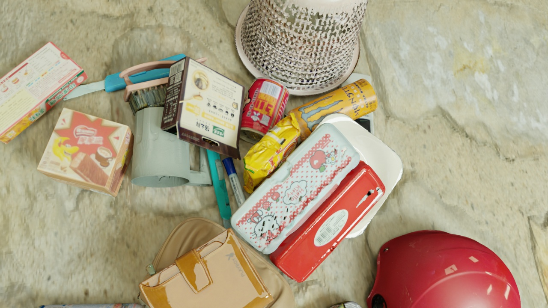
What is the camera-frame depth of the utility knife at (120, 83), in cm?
63.6
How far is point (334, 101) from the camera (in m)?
0.615
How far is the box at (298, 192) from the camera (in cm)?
56.4
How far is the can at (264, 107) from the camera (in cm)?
63.3
